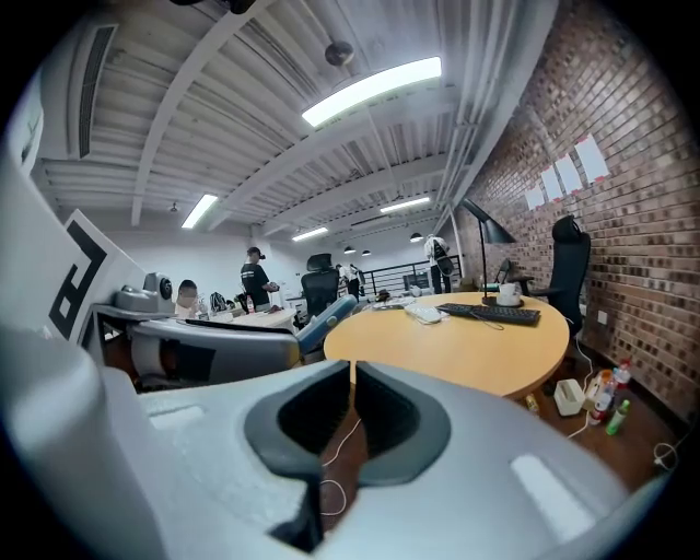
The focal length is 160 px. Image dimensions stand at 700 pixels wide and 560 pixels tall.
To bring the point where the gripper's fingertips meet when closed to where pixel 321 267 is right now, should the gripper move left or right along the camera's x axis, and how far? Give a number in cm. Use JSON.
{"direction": "left", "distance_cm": 33.1}

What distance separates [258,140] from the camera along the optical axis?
1.708m

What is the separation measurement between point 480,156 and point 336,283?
3.178 meters

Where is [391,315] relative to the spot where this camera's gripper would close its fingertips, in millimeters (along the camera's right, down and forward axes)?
(218, 148, 762)

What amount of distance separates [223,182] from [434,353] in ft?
11.990

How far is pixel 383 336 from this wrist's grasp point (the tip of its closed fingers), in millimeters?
557

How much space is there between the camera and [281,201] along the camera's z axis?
11.719ft

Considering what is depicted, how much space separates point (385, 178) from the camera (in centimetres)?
306.7

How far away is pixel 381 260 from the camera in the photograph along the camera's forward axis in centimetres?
527.5

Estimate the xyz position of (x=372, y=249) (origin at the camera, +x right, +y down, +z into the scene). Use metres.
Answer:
(0.666, -0.940, 5.335)

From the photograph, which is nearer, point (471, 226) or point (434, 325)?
point (434, 325)

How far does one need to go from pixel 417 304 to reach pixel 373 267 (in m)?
4.522

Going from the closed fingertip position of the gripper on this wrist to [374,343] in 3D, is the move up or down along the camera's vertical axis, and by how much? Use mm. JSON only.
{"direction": "down", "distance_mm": 182}

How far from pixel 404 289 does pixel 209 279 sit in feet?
17.632

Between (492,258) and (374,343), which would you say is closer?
(374,343)

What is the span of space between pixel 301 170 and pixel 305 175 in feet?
0.674

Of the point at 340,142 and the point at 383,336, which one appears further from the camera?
the point at 340,142

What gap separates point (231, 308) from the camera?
301.5 centimetres

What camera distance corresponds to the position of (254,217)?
3.937 m

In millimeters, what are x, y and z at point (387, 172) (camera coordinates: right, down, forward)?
(735, -2198, 3028)

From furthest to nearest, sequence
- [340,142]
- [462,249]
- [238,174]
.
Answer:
1. [462,249]
2. [238,174]
3. [340,142]

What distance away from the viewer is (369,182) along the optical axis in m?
3.186

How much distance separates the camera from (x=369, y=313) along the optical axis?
3.314 ft

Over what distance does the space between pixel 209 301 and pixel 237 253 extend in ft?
4.903

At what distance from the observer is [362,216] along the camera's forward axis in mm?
5082

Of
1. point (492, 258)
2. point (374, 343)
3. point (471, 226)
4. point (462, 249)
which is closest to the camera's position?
point (374, 343)

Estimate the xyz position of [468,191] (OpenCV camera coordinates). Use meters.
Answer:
(2.621, -1.951, 3.011)
